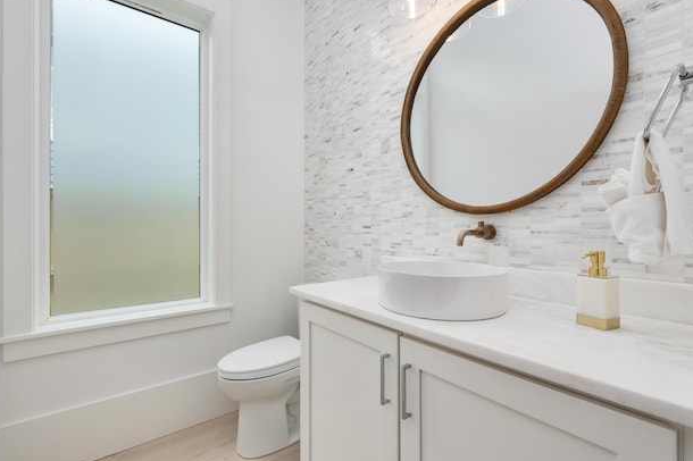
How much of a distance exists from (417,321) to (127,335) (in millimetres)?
1527

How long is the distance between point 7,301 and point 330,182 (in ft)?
5.09

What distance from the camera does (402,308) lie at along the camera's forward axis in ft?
2.83

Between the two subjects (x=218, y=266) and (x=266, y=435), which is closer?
(x=266, y=435)

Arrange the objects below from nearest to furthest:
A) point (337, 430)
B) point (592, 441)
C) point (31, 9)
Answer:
point (592, 441) < point (337, 430) < point (31, 9)

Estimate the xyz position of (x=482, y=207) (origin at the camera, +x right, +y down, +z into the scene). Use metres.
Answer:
(0.49, -0.08, 1.19)

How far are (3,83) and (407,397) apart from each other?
1.94 meters

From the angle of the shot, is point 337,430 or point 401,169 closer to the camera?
point 337,430

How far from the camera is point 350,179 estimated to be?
182cm

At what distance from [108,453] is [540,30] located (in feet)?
8.12

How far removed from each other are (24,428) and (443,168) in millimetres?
2054

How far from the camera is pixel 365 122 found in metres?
1.72

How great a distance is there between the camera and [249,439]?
1544 mm

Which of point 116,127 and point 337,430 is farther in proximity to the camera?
point 116,127

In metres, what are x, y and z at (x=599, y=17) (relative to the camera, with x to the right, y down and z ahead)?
(0.71, -0.60, 0.92)

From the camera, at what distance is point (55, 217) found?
1.57 metres

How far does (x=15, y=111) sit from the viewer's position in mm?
1404

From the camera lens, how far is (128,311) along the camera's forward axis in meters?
1.72

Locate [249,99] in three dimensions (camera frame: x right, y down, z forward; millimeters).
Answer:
(-590, -798, 2029)

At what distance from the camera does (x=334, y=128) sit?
6.39ft

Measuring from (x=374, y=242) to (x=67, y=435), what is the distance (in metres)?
1.63

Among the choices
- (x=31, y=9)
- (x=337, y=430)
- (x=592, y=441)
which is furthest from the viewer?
(x=31, y=9)

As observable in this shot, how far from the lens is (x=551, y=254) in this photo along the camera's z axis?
1.01 meters
